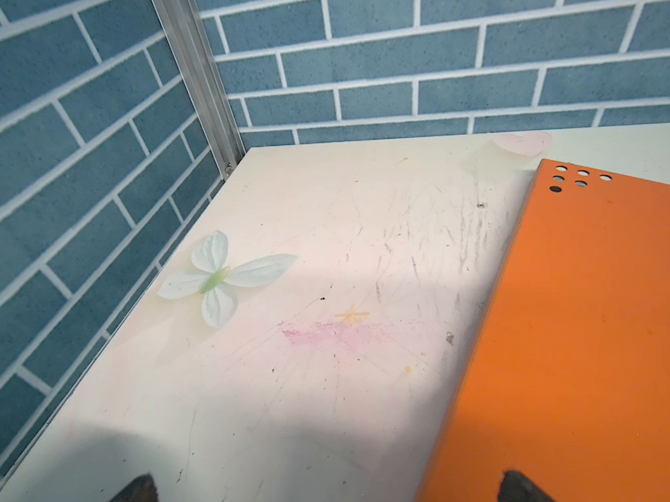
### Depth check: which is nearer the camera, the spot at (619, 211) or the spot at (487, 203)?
the spot at (619, 211)

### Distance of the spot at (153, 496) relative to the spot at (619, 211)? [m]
0.307 m

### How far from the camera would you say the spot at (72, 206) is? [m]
0.294 m

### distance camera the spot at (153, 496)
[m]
0.081 m

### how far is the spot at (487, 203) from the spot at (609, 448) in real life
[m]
0.199 m

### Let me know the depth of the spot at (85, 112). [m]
0.308 m

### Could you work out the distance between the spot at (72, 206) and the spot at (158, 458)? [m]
0.221 m

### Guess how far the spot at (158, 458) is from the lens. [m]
0.184 m

